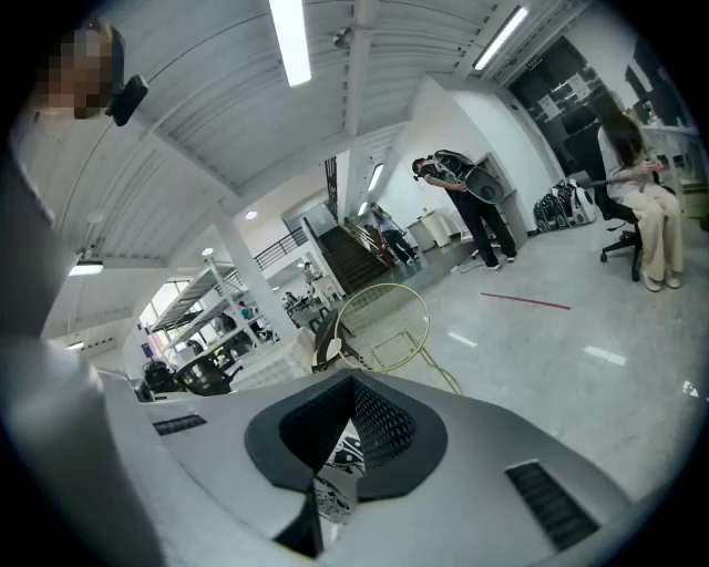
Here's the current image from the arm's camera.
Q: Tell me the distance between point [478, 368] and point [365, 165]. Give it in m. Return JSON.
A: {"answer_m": 4.34}
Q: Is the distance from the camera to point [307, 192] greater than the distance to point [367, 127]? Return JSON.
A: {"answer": true}
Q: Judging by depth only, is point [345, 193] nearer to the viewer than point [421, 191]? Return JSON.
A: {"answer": false}
